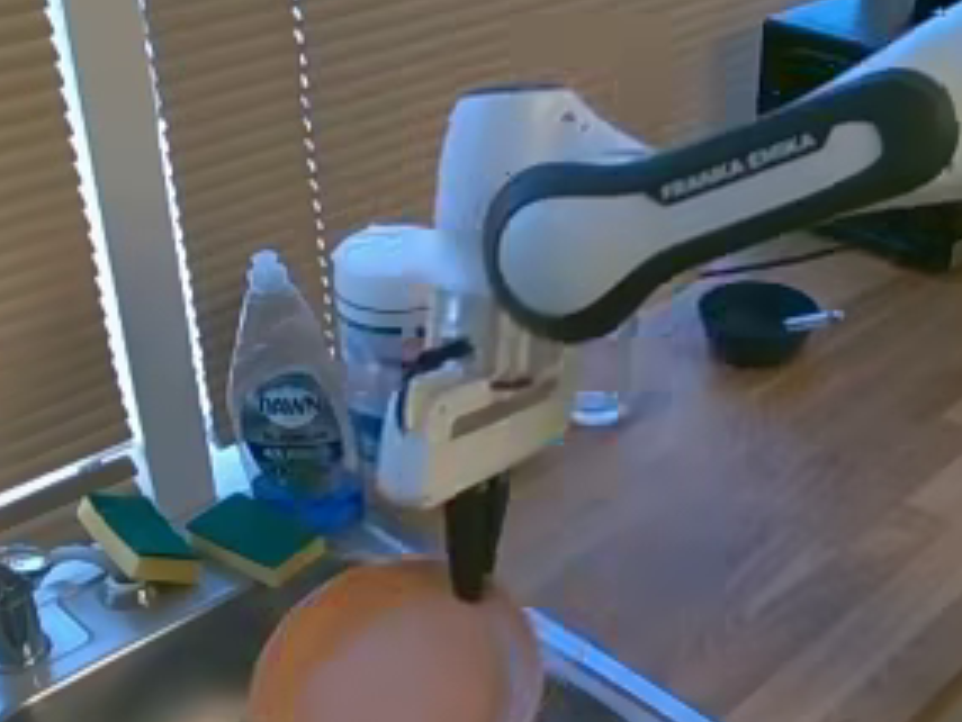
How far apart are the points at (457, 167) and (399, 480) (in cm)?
19.9
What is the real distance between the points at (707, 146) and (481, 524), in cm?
33.3
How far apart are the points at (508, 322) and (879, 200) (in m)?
0.256
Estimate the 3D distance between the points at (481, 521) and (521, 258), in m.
0.247
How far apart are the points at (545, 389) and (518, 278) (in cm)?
21.6
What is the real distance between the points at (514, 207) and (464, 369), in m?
0.151
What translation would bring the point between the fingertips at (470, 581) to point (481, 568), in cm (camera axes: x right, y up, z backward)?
0.8, 1.2, 1.7
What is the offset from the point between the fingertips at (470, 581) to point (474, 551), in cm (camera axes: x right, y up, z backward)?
0.3, 2.4, 2.3
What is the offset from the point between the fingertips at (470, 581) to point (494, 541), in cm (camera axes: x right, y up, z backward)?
1.7, 3.0, 0.9
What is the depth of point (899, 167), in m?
0.680
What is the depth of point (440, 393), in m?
0.830
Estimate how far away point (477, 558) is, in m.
0.937
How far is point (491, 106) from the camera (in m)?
0.829
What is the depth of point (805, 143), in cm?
68.8
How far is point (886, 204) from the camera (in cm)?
70.4
